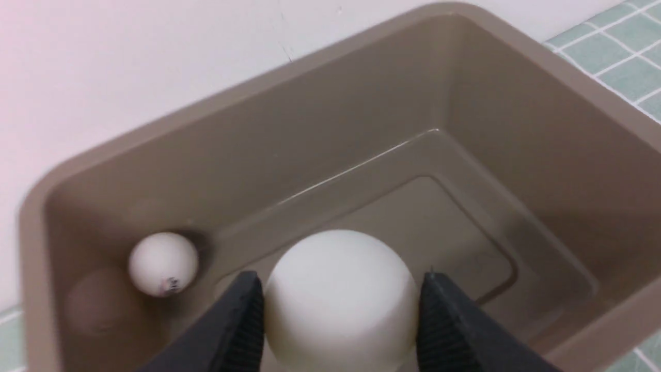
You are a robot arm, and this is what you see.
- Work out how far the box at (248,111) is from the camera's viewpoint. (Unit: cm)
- 29.5 cm
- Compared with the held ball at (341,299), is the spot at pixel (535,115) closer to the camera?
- no
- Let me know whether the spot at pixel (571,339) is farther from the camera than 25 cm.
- no
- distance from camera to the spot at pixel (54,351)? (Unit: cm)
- 20.9 cm
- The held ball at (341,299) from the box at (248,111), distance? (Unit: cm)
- 21.2 cm
